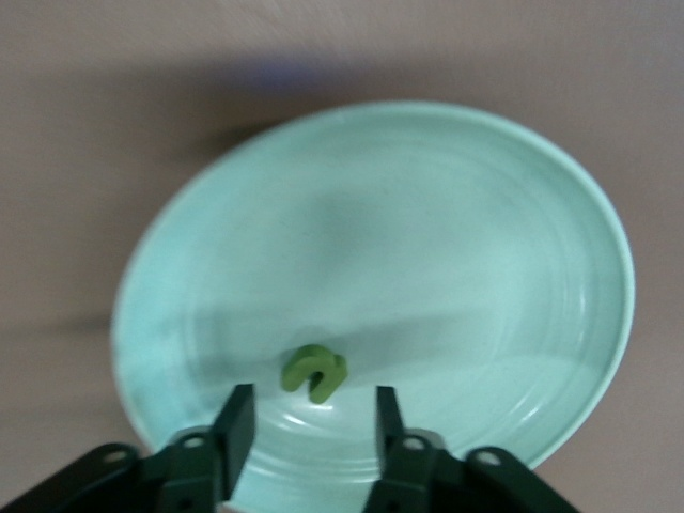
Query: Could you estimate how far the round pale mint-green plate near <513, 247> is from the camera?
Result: 0.162 metres.
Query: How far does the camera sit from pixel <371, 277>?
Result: 0.164 metres.
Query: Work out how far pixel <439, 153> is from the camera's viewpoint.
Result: 0.138 metres.
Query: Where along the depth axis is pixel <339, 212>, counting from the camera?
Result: 0.150 metres.
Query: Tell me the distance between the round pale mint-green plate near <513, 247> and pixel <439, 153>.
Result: 0.053 metres.
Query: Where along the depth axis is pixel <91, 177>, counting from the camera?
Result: 0.143 metres.
